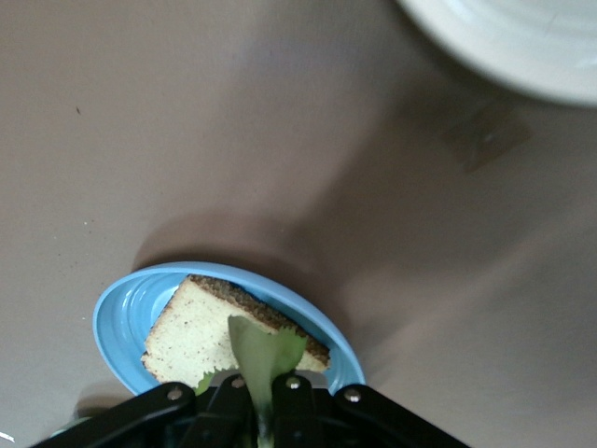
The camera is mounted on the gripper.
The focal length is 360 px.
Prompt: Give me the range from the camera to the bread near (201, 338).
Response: 24.4 cm

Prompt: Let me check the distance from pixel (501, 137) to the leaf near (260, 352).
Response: 13.3 cm

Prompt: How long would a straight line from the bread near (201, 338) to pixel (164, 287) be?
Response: 4.3 cm

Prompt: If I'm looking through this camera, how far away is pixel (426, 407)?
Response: 26.5 cm

